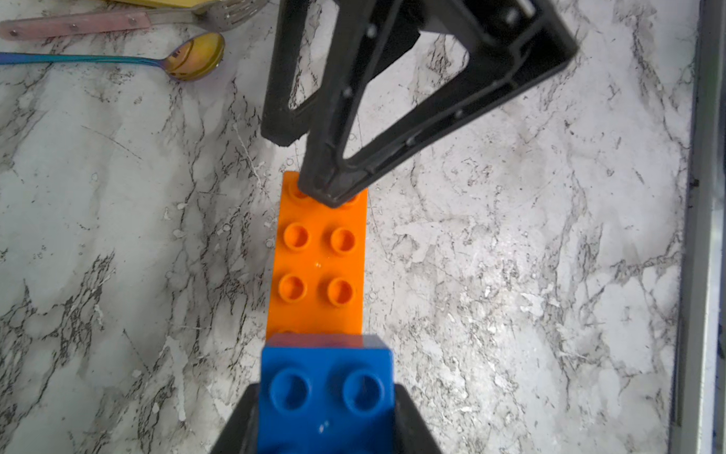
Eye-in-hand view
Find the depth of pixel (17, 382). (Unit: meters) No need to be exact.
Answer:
0.19 m
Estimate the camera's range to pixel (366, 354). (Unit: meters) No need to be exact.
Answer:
0.08 m
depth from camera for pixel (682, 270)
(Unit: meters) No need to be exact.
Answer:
0.29 m
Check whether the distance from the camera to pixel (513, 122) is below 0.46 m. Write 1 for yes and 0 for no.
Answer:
1
